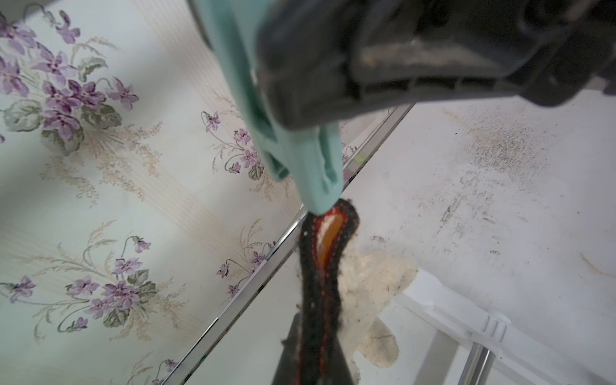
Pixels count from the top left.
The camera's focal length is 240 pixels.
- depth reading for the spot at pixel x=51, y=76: 201 millimetres
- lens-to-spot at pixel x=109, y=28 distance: 212 millimetres
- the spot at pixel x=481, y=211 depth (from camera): 304 millimetres
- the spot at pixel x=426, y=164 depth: 378 millimetres
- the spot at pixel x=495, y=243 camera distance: 277 millimetres
